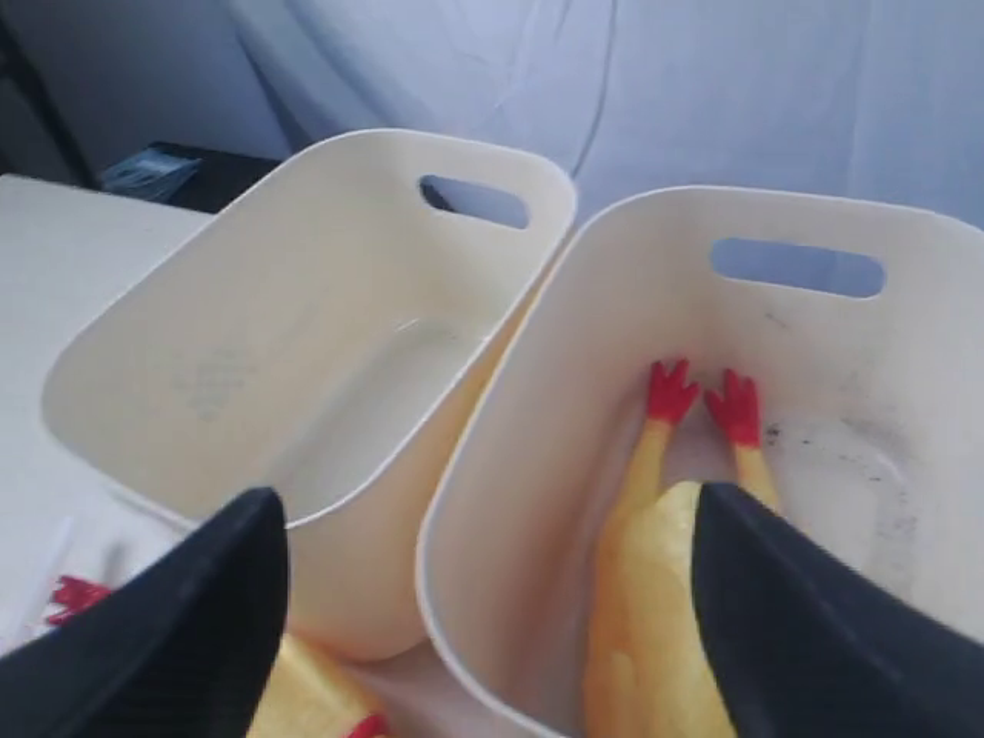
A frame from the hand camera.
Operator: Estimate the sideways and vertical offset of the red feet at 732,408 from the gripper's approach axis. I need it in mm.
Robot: right: 130 mm and down: 101 mm
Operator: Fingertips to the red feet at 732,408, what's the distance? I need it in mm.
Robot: approx 303 mm
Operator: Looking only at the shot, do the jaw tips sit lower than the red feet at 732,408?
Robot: yes
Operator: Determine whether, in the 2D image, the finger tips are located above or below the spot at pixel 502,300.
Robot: below
